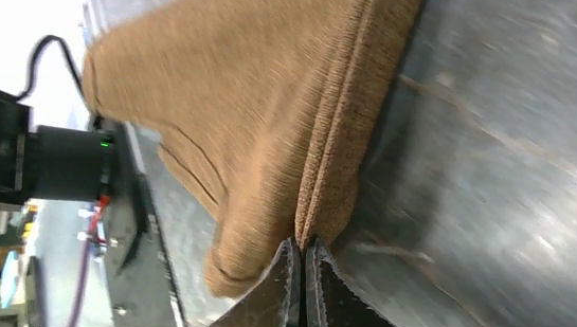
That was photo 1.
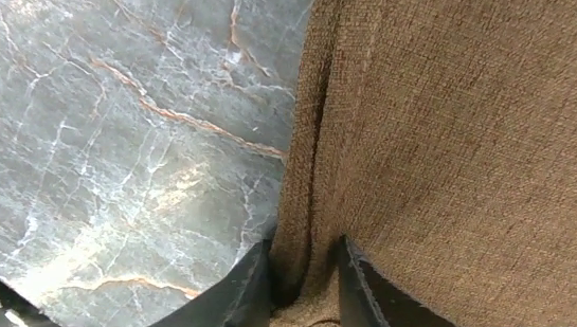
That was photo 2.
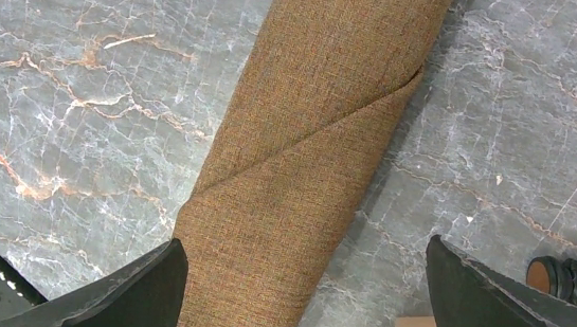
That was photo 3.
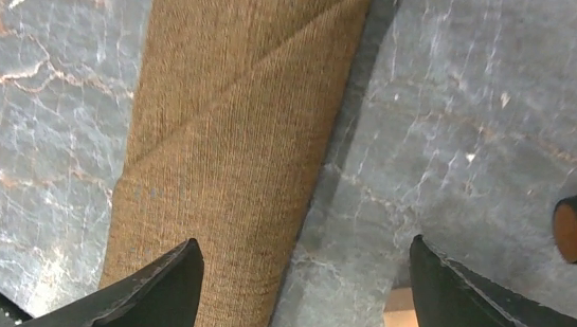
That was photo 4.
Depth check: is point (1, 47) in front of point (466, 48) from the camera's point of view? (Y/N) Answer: N
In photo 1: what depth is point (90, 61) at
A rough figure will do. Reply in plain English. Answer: From the lens, point (90, 61) is about 12 in away.
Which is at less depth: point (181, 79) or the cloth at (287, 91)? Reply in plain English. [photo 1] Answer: Checking point (181, 79) against the cloth at (287, 91), the one with less depth is the cloth at (287, 91).
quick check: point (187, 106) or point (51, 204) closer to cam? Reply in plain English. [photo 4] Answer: Between point (187, 106) and point (51, 204), the one that comes first in depth is point (187, 106).
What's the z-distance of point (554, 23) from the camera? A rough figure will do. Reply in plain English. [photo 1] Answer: The range from the camera to point (554, 23) is 5 in.
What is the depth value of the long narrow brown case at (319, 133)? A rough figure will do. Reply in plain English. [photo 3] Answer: The distance between the camera and the long narrow brown case at (319, 133) comes out to 8 in.
